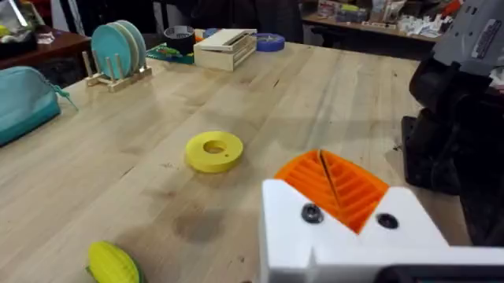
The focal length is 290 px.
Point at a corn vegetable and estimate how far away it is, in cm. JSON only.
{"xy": [114, 263], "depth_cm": 27.2}
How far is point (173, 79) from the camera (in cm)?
70.2
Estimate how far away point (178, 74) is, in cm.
72.6
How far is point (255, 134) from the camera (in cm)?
51.4
